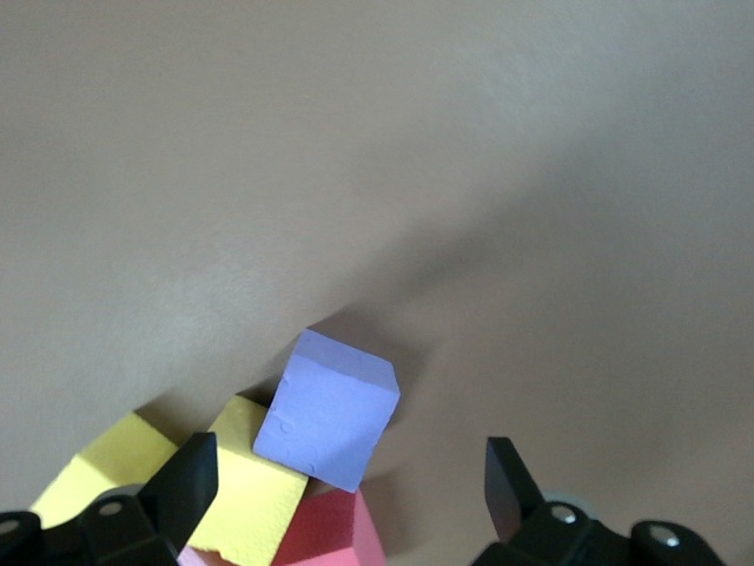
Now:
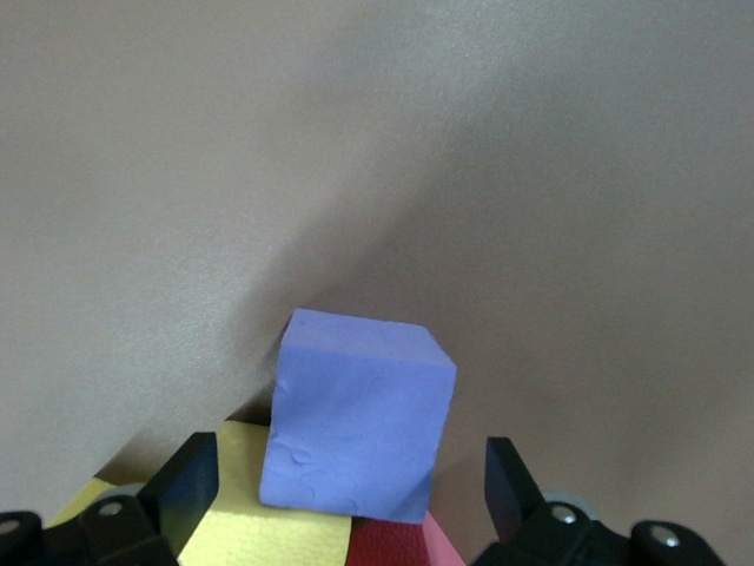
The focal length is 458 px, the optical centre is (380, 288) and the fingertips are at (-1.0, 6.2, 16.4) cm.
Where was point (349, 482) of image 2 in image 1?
[312, 452]
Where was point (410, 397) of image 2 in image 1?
[366, 407]
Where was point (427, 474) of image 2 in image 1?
[365, 460]
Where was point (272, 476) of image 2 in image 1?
[264, 436]
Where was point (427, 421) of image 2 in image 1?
[372, 425]
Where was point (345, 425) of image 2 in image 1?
[319, 414]
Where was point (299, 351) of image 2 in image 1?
[302, 359]
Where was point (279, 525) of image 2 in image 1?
[261, 468]
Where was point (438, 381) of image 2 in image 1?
[387, 400]
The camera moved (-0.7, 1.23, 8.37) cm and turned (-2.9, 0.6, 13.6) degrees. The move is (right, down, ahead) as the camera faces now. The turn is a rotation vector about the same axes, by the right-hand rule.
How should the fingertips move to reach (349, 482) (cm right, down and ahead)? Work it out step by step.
Same point in image 1: (312, 452)
Lens distortion: small
Without the rotation = (312, 452) rotated by (2.9, -0.6, -13.6) degrees = (345, 438)
Shift in y = 438 - 482 = -44 px
Pixels from centre = 438 - 288 = 150 px
Depth = (focal length * move down - pixels from centre * move ahead) / shift = (458 * 1.23 - 150 * 8.37) / (-44) = (563.34 - 1255.5) / (-44) = -692.16 / (-44) = 15.7 cm
Right of the camera = (x - centre x) * depth / focal length = (349 - 380) * 15.7 / 458 = -1.1 cm
Down from the camera = (y - centre y) * depth / focal length = (482 - 288) * 15.7 / 458 = 6.7 cm
Offset = (right, down, depth) - fingertips = (-1.1, 6.7, 15.7) - (-1.0, 6.2, 16.4) = (-0.1, 0.5, -0.7) cm
Would the fingertips close on that exact spot? yes
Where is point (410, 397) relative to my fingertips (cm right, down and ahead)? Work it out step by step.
Same point in image 1: (366, 407)
Lens distortion: small
Without the rotation = (366, 407) rotated by (2.9, -0.6, -13.6) degrees = (387, 383)
Shift in x = 387 - 410 = -23 px
Pixels from centre = 387 - 380 = 7 px
Depth = (focal length * move right - pixels from centre * move ahead) / shift = (458 * (-0.7) - 7 * 8.37) / (-23) = (-320.6 - 58.59) / (-23) = -379.19 / (-23) = 16.5 cm
Right of the camera = (x - centre x) * depth / focal length = (410 - 380) * 16.5 / 458 = 1.1 cm
Down from the camera = (y - centre y) * depth / focal length = (397 - 288) * 16.5 / 458 = 3.9 cm
Offset = (right, down, depth) - fingertips = (1.1, 3.9, 16.5) - (-1.0, 6.2, 16.4) = (2.1, -2.3, 0.1) cm
Would the fingertips close on that exact spot? no
